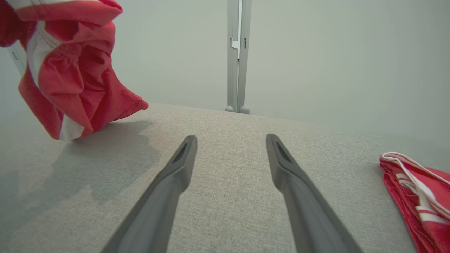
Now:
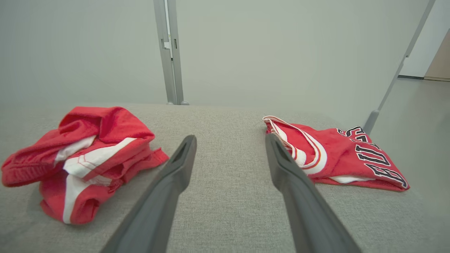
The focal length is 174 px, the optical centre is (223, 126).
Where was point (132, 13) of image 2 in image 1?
[203, 11]
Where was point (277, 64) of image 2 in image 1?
[368, 72]
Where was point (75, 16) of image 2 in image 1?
[149, 14]
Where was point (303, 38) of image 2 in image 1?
[412, 40]
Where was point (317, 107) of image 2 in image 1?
[416, 131]
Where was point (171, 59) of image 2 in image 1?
[238, 60]
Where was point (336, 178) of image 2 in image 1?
out of view
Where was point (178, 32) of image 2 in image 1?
[249, 30]
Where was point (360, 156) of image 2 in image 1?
out of view
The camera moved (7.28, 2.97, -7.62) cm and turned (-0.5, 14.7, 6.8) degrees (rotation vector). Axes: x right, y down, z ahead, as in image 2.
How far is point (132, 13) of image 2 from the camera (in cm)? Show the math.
Match in image 1: (203, 11)
Lens distortion: small
Without the rotation = (203, 11) rotated by (0.5, -14.7, -6.8) degrees = (140, 6)
Parallax in x = 140 - 132 = 8 px, too small to triangulate
Estimated depth ≈ 62.4 cm
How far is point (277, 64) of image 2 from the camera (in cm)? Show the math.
Match in image 1: (368, 72)
Lens distortion: too large to triangulate
Estimated depth ≈ 72.9 cm
